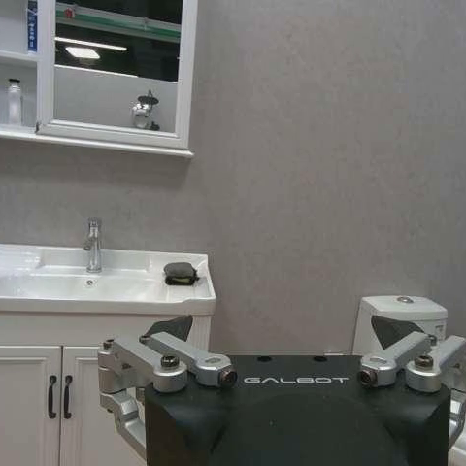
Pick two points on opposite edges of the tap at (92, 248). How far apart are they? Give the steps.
Actual span ≈ 19.2 cm
Edges: (92, 217), (92, 272)
Span in the image = 272 - 217 = 55 px
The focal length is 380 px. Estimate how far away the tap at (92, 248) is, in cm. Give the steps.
Distance = focal length · actual span / span in the image = 380 · 19.2 / 55 = 132.7 cm
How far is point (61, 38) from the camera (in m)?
1.163
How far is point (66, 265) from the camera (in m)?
1.330
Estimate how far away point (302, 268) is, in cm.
156.2
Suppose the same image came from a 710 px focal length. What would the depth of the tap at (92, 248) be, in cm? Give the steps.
Distance = focal length · actual span / span in the image = 710 · 19.2 / 55 = 247.9 cm
